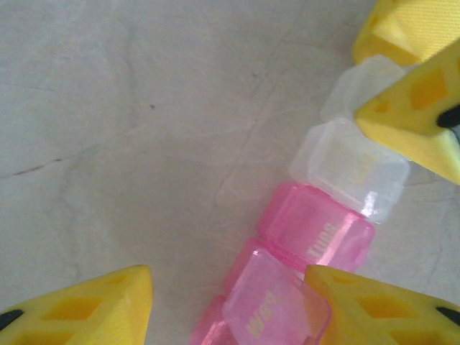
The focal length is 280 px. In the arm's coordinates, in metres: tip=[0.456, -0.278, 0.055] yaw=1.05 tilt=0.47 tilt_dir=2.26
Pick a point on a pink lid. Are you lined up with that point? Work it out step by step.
Pink lid: at (272, 309)
Going straight down, the gripper lands at: (215, 253)
Offset right in the picture ≈ 0.018 m
Offset up in the picture ≈ -0.015 m
Picture right, in the arm's axes = (cos(yaw), sin(yaw)) = (cos(1.05), sin(1.05)) = (0.498, 0.867)
Picture up, in the arm's axes = (-sin(yaw), cos(yaw)) = (-0.867, 0.498)
Move = offset right × picture right + offset up × picture up = 0.018 × (0.498, 0.867) + (-0.015) × (-0.867, 0.498) = (0.022, 0.008) m
New position = tip + move = (0.456, -0.278) + (0.022, 0.008) = (0.478, -0.270) m
Length of the move = √(0.022² + 0.008²) = 0.023 m
Lined up (within 0.02 m)? 0.023 ≥ 0.02, so no
